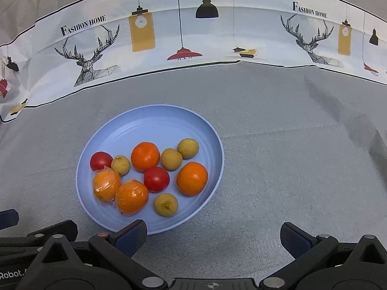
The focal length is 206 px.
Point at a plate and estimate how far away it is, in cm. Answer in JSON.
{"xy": [161, 120], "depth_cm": 30.1}
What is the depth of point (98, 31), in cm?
37.2
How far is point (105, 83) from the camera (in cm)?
37.0
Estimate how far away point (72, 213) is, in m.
0.23
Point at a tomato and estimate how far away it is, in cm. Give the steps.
Position in the image: (157, 179)
Edge pixels: (156, 166), (156, 192)
Apparent span = 192 - 166 = 26 px
Physical span ≈ 3.1 cm
Distance from the camera = focal length × physical span / apparent span = 206 × 3.1 / 26 = 24.6 cm
